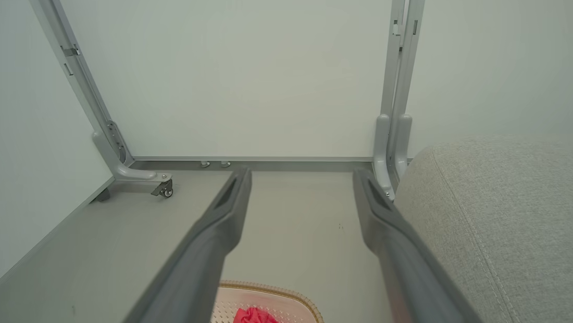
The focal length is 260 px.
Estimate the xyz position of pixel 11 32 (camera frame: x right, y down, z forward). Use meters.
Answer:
(-0.659, -0.309, 0.576)

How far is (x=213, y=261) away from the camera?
0.247ft

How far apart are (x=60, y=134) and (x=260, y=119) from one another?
571mm

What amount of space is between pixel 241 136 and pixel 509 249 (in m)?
0.770

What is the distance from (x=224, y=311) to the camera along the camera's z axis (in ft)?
1.609

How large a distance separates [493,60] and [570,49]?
0.619ft

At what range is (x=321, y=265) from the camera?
0.636 meters

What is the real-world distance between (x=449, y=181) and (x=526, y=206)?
0.094 m

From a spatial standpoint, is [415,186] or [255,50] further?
[255,50]

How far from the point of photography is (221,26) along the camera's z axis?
0.702 meters

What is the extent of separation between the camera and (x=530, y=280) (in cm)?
22.5

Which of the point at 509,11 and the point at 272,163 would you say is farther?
the point at 272,163

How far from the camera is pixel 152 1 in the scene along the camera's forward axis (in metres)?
0.687

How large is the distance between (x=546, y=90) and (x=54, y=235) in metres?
1.424

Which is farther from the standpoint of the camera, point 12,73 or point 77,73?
point 77,73

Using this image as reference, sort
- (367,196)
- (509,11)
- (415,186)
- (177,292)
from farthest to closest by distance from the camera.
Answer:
(509,11), (415,186), (367,196), (177,292)

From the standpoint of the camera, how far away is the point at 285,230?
0.736 metres

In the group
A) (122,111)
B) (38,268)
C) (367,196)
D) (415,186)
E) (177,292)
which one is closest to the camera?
(177,292)

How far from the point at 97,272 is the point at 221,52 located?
0.696 metres

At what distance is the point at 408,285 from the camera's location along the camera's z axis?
64mm

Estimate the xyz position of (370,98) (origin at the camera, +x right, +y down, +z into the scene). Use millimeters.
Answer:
(255, -188, 760)

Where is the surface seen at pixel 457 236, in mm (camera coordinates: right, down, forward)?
(207, 91, 304)

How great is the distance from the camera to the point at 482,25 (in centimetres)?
60.6
